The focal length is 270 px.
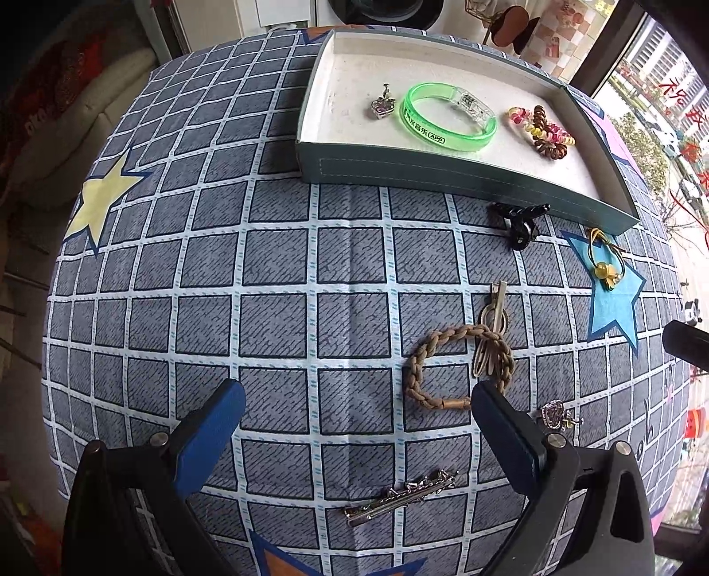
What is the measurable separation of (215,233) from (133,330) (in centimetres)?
8.6

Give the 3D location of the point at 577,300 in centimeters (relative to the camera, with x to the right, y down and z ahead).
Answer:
(15.9, -0.2, 15.0)

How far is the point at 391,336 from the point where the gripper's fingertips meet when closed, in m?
0.027

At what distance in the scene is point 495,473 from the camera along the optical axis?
12.2 centimetres

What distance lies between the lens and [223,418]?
3.36 inches

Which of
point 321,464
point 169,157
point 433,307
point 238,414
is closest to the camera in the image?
point 238,414

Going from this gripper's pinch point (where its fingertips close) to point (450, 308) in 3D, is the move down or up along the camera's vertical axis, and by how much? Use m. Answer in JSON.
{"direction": "up", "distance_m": 0.032}

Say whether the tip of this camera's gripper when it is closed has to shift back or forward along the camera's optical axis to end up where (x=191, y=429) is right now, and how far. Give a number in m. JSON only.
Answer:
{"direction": "back", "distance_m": 0.062}

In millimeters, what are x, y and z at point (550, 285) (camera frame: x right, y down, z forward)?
(130, -12, 151)

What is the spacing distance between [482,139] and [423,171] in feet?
0.229

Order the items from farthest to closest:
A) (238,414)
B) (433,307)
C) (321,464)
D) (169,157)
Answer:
(169,157), (433,307), (321,464), (238,414)

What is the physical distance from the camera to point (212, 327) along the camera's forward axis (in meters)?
0.137

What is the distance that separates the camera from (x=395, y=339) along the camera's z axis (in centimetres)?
13.9

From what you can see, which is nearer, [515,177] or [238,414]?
[238,414]

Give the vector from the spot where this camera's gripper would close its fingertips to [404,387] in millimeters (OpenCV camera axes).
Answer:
(24, 8, 3)

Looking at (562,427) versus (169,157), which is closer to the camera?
(562,427)

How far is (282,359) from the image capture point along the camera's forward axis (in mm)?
135

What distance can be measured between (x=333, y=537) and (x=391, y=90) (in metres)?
0.330

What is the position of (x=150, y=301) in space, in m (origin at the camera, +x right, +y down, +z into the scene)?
(-0.132, -0.001, 0.138)

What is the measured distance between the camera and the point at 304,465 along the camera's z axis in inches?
4.78

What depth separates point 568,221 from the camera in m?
0.167

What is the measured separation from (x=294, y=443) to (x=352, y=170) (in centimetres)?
15.3

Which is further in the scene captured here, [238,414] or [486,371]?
[486,371]

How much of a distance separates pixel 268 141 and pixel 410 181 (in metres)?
0.109

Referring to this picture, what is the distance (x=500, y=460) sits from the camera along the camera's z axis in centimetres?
7.4

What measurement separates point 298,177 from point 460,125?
138 mm

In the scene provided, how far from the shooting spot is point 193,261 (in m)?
0.145
